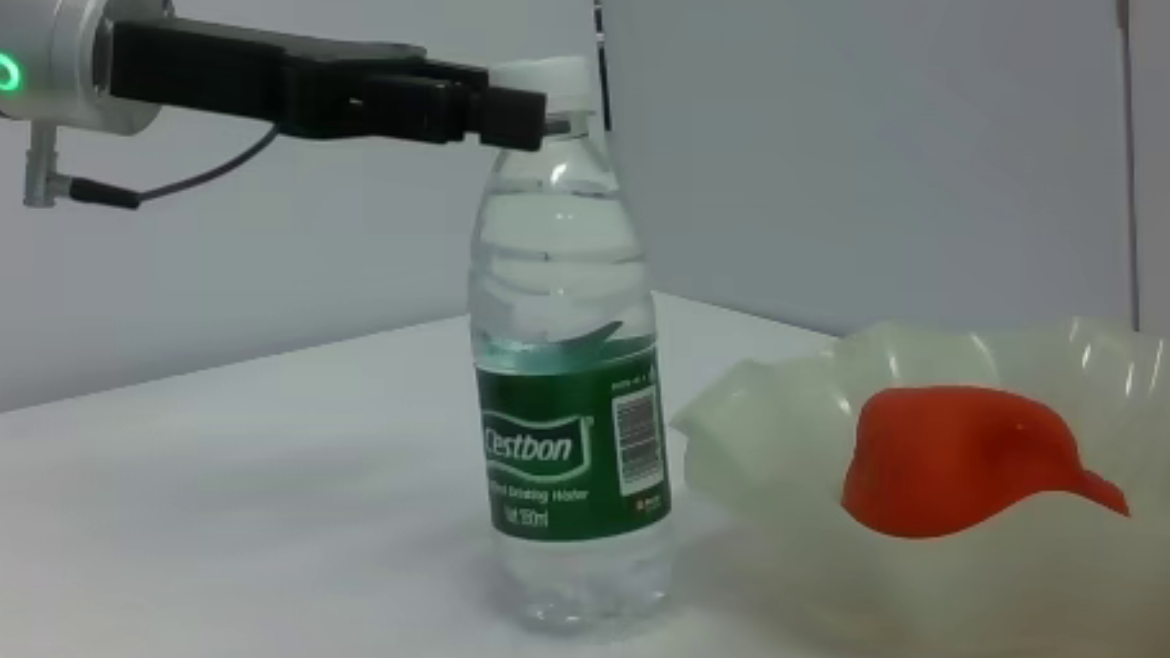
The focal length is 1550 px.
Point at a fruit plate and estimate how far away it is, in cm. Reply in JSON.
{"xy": [991, 564], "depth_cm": 42.4}
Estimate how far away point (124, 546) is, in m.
0.617
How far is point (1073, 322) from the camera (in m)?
0.597
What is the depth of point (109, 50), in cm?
49.9
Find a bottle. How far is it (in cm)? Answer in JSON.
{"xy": [567, 394], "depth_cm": 47.4}
